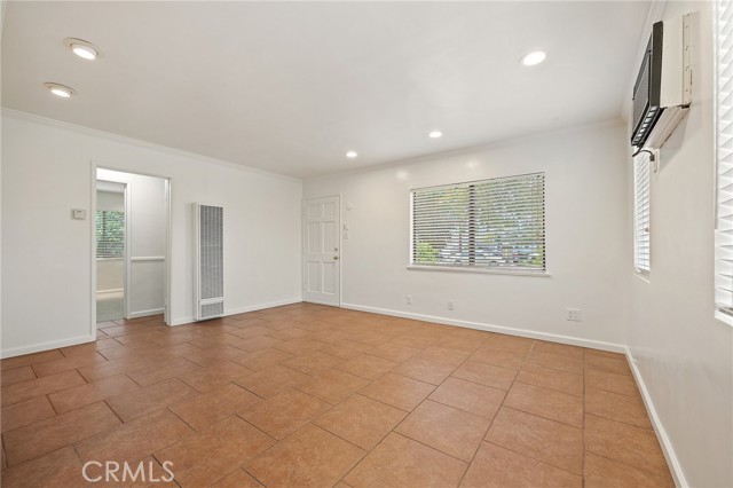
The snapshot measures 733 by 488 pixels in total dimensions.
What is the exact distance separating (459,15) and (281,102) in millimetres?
1725

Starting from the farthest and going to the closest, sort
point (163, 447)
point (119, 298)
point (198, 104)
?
point (119, 298)
point (198, 104)
point (163, 447)

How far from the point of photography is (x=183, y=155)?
4402 mm

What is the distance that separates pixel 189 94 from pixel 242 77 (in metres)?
0.64

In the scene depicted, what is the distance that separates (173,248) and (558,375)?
491 centimetres

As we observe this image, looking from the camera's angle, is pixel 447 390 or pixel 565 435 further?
pixel 447 390

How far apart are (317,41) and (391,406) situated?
8.42ft

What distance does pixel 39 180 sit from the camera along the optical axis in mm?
3268

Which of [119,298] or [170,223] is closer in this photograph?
[170,223]

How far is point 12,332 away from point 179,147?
8.89 ft

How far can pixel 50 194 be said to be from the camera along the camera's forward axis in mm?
3338

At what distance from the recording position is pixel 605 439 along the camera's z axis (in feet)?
5.90

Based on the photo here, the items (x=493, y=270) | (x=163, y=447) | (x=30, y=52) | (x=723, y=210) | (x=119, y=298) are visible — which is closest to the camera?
(x=723, y=210)

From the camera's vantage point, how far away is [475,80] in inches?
97.8

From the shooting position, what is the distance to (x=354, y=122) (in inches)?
130

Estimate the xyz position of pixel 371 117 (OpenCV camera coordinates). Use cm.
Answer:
(5, -134, 318)

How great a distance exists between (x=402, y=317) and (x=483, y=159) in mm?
2618

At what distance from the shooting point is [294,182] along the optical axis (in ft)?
20.0

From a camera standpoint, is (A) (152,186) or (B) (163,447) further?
(A) (152,186)

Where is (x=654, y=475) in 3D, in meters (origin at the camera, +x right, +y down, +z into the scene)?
(1.44, 1.16, 1.51)

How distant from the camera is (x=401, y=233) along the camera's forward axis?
4848 mm

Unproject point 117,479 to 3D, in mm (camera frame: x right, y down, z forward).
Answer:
(-1227, 1159, 1482)

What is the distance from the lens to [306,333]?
155 inches
